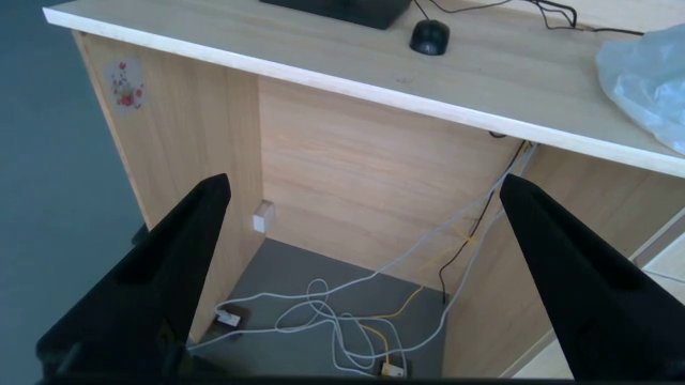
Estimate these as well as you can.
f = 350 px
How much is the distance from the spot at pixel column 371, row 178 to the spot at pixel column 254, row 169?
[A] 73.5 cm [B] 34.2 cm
B
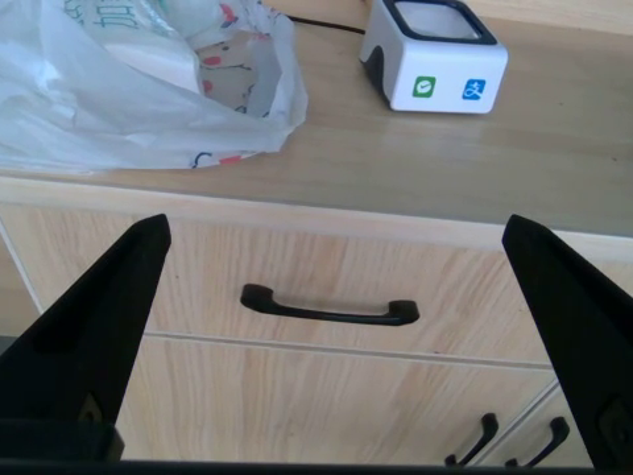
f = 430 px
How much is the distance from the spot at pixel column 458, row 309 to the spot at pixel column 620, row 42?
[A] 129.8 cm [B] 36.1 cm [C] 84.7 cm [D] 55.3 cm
D
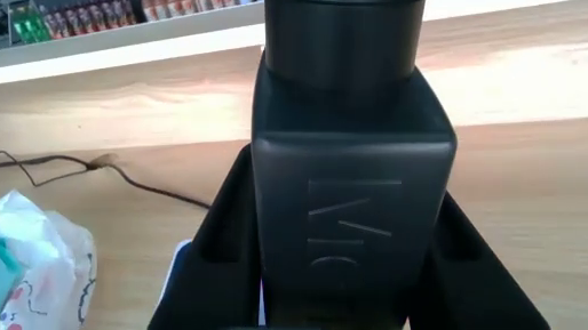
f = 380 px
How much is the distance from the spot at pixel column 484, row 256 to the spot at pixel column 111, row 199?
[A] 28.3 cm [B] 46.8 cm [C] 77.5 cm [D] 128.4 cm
B
